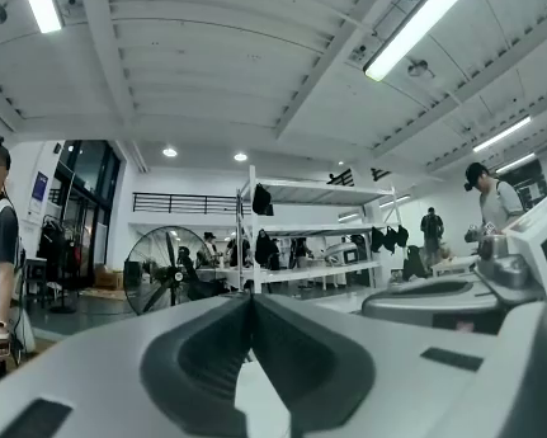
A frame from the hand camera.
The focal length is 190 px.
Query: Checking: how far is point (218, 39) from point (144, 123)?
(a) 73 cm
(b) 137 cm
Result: b
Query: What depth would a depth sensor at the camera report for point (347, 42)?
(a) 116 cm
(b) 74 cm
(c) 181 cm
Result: a
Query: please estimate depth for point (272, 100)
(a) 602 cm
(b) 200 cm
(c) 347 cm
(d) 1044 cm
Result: b
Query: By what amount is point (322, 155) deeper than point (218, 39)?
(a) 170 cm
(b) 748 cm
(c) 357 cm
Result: a
